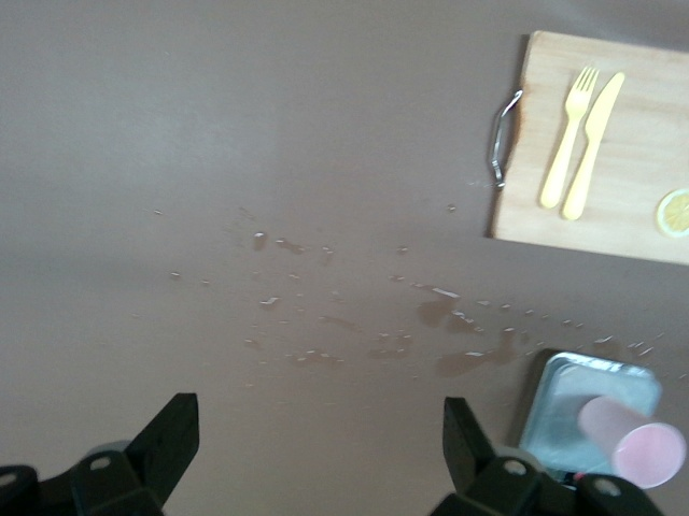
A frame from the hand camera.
Check: the cup at (635,438) nearer than 20 centimeters to camera?
Options: No | Yes
No
Tell me how far into the scene pixel (603,362) sits, measured from the camera.
Options: 239.6 centimeters | 52.8 centimeters | 112.5 centimeters
52.8 centimeters
Is pixel (127,161) set back farther from the camera than pixel (450,487)?
Options: No | Yes
No
Depth reading at pixel (71,243)?
Options: 50.5 centimeters | 72.8 centimeters | 104.9 centimeters
50.5 centimeters
Which is nearer in depth, pixel (169,94) or pixel (631,332)?
Options: pixel (631,332) | pixel (169,94)
pixel (169,94)
What's the range from the camera to pixel (586,111)?
Options: 48.1 centimeters | 27.4 centimeters
48.1 centimeters
